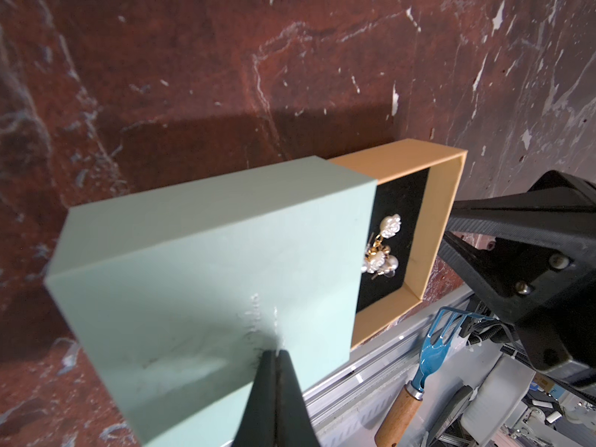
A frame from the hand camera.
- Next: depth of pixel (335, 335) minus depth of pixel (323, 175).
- 2.1 centimetres.
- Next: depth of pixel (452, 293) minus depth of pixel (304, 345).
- 19.3 centimetres.
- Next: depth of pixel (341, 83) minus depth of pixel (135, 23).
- 4.4 centimetres.
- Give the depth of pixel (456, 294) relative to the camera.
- 29.9 centimetres.
